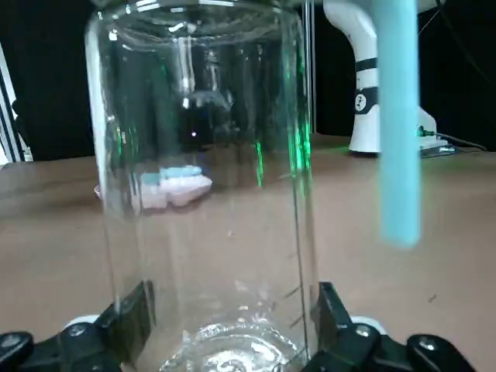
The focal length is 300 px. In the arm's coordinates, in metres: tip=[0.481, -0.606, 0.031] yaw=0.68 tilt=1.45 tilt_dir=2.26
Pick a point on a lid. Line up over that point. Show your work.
Lid: at (397, 124)
Going straight down, the gripper lands at: (239, 342)
Gap right in the picture ≈ 0.080 m
Gap up in the picture ≈ -0.004 m
Picture right, in the arm's axes = (cos(yaw), sin(yaw)) = (cos(0.68), sin(0.68)) = (0.778, 0.629)
Picture up, in the arm's axes = (-sin(yaw), cos(yaw)) = (-0.629, 0.778)
Move = gap right × picture right + gap up × picture up = 0.080 × (0.778, 0.629) + (-0.004) × (-0.629, 0.778) = (0.065, 0.047) m
New position = tip + move = (0.481, -0.606) + (0.065, 0.047) = (0.546, -0.559) m
Length of the move = √(0.065² + 0.047²) = 0.080 m
Lined up before the move (within 0.02 m)? 0.080 ≥ 0.02, so no
